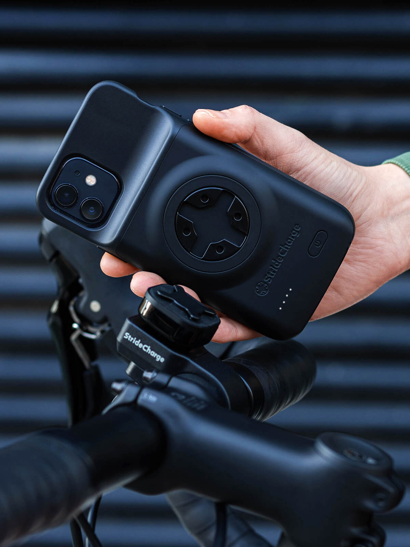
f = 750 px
How much distance separates the camera from the circular mount interface located at <212, 224> in metres?
0.386 metres

How much distance separates the camera from the dual camera lens in metres?
0.391 metres

How much distance separates the camera from the spot at <315, 223> in metres?
0.386 metres

How much distance separates the camera from the smartphone in metres?
0.385 metres

How much distance separates the camera from the spot at <325, 219> in metres?
0.387 metres

